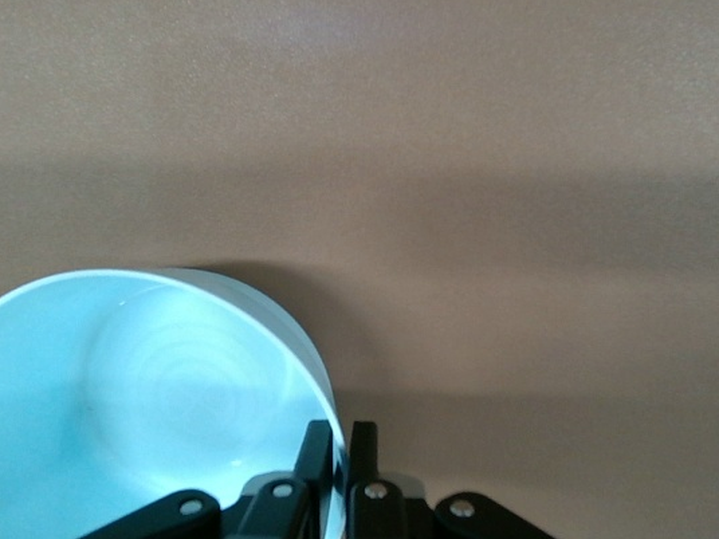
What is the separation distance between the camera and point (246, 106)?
0.161 metres

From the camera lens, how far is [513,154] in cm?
15.7

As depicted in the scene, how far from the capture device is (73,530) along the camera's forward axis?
171mm

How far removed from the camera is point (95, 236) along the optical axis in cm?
17.7

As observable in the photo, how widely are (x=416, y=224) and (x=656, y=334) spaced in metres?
0.087

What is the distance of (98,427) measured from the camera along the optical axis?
0.189 m

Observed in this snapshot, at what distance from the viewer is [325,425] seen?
0.503 feet

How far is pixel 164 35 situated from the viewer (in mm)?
158

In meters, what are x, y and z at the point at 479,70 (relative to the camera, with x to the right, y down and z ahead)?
(0.036, -0.059, 0.152)

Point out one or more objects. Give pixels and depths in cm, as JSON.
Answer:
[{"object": "blue bowl", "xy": [121, 412], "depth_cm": 18.9}]

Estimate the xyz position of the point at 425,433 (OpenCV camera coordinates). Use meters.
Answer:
(0.024, 0.058, 0.183)

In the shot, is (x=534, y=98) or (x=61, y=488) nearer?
(x=534, y=98)

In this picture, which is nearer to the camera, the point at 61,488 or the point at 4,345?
the point at 4,345

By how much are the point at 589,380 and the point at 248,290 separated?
0.117 m

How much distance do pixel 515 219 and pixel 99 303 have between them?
137 mm

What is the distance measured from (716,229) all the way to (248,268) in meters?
0.150

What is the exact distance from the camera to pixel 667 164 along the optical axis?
0.501ft

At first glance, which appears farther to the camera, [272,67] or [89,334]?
[89,334]
